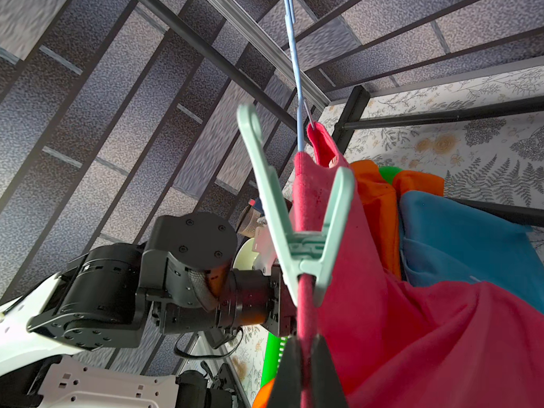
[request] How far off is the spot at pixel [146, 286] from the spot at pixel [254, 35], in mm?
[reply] Approximately 724 millimetres
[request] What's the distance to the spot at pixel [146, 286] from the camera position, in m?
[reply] Approximately 0.248 metres
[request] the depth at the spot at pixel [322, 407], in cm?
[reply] Approximately 6.4 centimetres
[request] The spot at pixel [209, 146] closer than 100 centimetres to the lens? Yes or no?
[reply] Yes
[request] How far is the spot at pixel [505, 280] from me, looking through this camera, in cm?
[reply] Approximately 26.0 centimetres
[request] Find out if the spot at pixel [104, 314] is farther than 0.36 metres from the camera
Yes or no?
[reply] No
